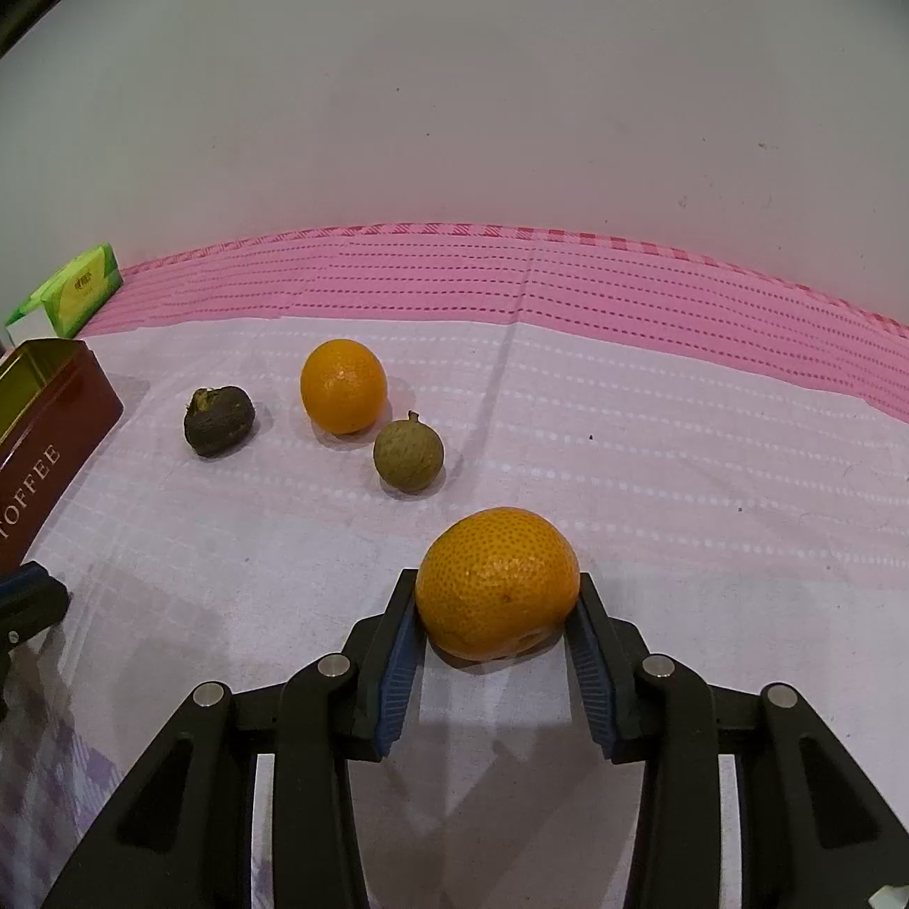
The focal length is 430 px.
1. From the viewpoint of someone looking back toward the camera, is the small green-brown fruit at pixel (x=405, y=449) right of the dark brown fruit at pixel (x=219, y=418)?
no
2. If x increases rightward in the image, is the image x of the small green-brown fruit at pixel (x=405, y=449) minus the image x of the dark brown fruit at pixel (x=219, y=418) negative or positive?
positive
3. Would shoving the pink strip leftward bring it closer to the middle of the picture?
yes
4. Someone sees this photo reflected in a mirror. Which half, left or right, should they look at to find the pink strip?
left
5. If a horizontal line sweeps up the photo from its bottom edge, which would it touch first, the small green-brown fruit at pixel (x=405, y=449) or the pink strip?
the small green-brown fruit
